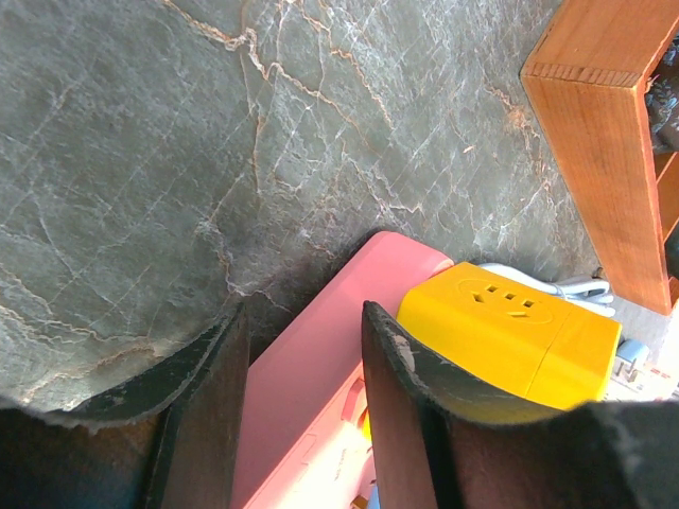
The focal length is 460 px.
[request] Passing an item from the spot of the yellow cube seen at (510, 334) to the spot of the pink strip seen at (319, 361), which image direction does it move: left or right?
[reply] Left.
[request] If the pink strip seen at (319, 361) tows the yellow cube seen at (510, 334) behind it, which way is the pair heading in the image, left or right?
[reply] Left.
